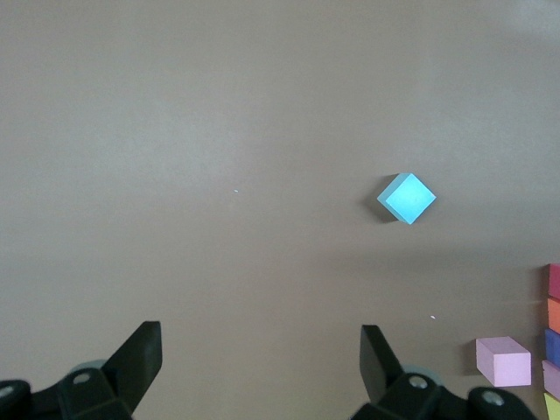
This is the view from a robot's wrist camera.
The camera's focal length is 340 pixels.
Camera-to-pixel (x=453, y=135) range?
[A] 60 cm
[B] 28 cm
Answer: [A]
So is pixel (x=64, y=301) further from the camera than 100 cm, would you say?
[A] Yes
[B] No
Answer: [B]
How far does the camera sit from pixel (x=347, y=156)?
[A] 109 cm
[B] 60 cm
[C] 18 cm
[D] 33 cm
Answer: [B]
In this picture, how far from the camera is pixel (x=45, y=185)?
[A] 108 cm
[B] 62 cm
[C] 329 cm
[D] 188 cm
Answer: [B]
